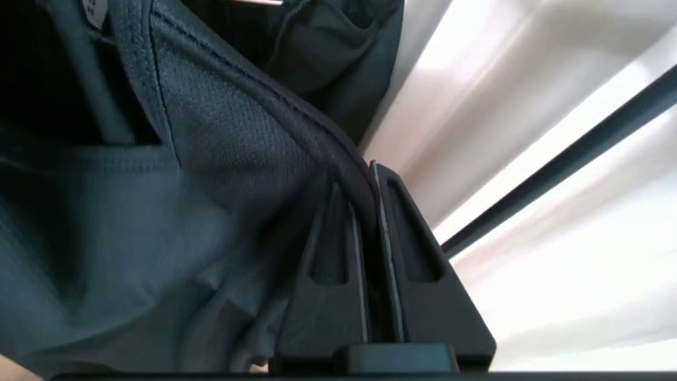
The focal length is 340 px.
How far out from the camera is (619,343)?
60.9 cm

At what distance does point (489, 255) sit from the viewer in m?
0.692

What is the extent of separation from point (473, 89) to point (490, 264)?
1.287 ft

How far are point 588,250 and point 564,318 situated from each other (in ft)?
0.630

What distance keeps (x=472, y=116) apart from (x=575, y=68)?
5.46 inches

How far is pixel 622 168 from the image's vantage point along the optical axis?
1.512 ft

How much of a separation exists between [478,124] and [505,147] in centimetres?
5.7

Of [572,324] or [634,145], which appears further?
[572,324]

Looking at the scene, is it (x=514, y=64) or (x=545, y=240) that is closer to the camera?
(x=514, y=64)

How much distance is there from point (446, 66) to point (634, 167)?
0.284 m

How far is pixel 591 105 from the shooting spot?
0.428 m

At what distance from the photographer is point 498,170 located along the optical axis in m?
0.559

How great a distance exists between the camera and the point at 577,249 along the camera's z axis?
0.567m

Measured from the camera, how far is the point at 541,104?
45.5cm

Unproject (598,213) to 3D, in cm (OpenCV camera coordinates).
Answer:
(39.6, 3.6, 51.3)

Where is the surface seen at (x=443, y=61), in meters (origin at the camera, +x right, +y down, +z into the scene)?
(0.151, -0.180, 0.482)

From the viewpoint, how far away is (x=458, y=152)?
567 millimetres

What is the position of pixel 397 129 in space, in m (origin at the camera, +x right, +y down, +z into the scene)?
(0.106, -0.105, 0.603)

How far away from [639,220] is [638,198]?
3.8cm

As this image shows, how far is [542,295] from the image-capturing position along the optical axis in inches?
26.72

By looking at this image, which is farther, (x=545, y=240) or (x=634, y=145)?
(x=545, y=240)
